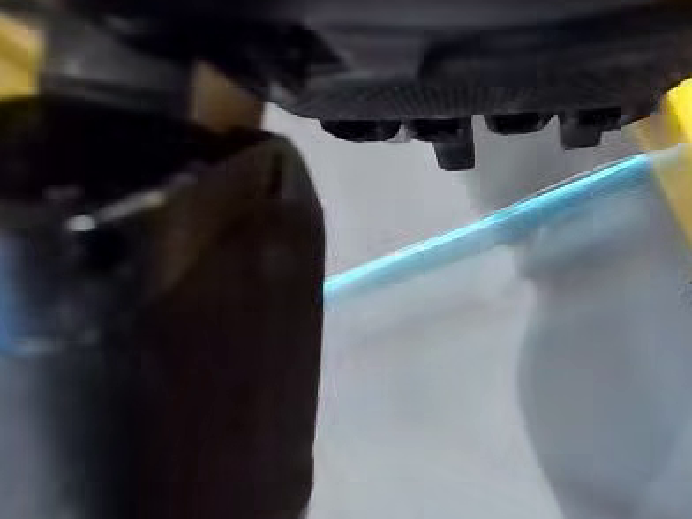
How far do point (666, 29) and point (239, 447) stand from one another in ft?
0.211

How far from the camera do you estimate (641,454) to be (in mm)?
169

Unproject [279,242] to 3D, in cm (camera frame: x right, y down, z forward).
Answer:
(-0.7, -0.2, 6.3)

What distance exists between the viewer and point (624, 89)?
66mm

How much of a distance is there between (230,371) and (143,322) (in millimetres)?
13

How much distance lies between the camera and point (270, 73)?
2.44 inches

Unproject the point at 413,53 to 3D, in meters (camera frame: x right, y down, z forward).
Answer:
(0.008, -0.023, 0.059)

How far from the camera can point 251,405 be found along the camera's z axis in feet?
0.199

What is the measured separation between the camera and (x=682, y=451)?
159 mm

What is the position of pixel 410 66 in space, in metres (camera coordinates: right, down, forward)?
(0.008, -0.023, 0.062)

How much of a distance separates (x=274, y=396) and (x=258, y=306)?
12mm

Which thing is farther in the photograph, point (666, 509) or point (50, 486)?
point (666, 509)

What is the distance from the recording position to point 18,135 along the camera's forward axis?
5.2 cm

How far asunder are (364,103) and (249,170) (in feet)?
0.079

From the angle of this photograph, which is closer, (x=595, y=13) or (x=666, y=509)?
(x=595, y=13)

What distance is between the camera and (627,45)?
55mm

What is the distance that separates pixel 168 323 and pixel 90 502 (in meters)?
0.015

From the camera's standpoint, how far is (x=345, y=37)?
0.058 meters

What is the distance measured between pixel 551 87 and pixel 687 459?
0.151 m

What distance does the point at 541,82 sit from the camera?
0.211 feet

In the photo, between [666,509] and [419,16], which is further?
[666,509]
